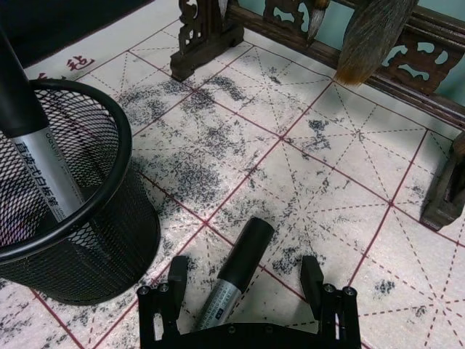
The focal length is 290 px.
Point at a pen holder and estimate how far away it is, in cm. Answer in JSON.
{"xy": [83, 259], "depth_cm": 12.4}
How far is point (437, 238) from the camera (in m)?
0.20
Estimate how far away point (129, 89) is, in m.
0.28
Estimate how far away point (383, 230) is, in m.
0.20
